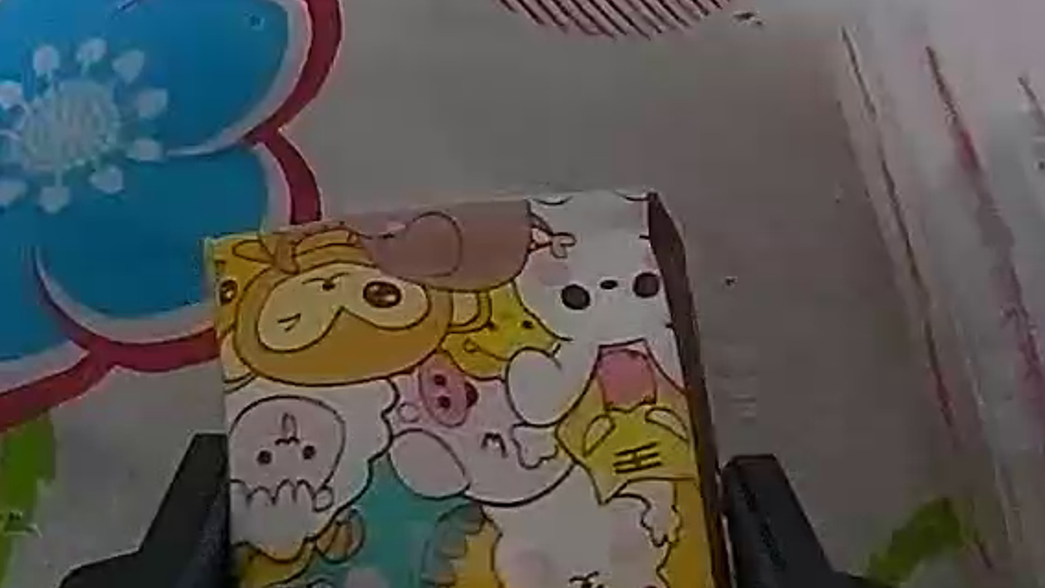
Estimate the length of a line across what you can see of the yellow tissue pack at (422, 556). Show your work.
Physical size ≈ 4.4 cm
Opposite edges: (233, 563), (715, 546)
Size in the image = √((715 − 233)² + (563 − 546)²) = 482 px
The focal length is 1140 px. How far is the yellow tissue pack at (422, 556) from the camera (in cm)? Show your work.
Depth = focal length × physical size / size in the image = 1140 × 4.4 / 482 = 10.4 cm
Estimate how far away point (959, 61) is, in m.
0.17
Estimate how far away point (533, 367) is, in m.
0.11
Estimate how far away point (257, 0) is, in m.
0.18
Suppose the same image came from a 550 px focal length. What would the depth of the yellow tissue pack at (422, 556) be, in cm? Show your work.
Depth = focal length × physical size / size in the image = 550 × 4.4 / 482 = 5.0 cm
